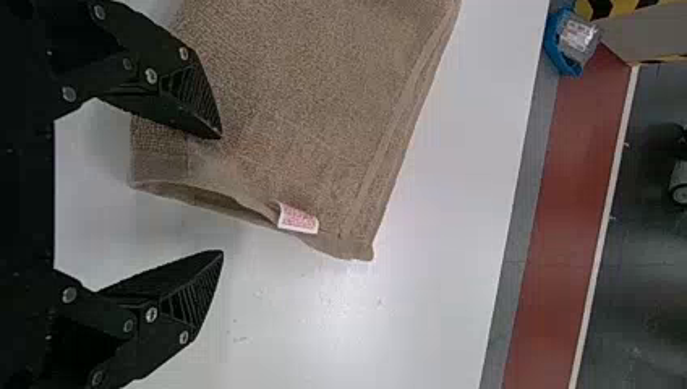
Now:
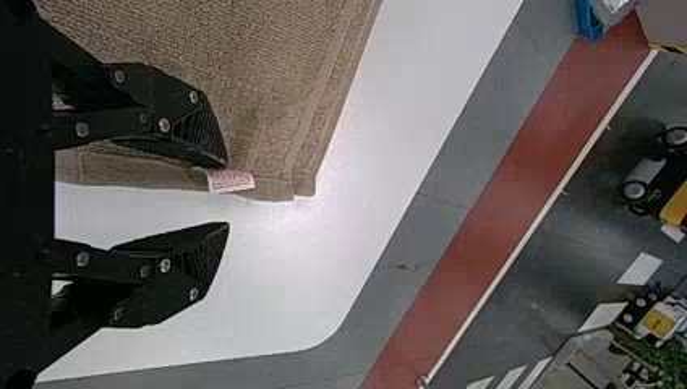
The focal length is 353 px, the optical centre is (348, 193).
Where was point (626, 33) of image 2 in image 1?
[603, 60]
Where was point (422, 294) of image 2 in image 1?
[509, 369]
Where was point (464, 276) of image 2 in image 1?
[546, 337]
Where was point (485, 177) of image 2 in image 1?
[528, 227]
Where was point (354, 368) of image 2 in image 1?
out of view
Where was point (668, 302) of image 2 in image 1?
out of view
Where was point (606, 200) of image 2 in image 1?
[659, 212]
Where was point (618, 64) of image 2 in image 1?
[607, 88]
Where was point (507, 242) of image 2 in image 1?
[577, 286]
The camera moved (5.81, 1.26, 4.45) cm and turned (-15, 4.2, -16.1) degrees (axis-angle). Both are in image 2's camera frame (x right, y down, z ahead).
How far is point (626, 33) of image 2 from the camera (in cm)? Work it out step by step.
In image 1: (603, 60)
Lens distortion: small
Corrected for the turn = (603, 60) rotated by (15, -4.2, 16.1) degrees = (632, 35)
Parallax in x = 632 - 626 = 6 px, too small to triangulate
Depth by eye ≈ 193.2 cm
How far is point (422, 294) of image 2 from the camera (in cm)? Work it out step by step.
In image 1: (509, 369)
Lens distortion: small
Corrected for the turn = (509, 369) rotated by (15, -4.2, 16.1) degrees = (429, 292)
Parallax in x = 429 - 422 = 7 px, too small to triangulate
Depth by eye ≈ 212.3 cm
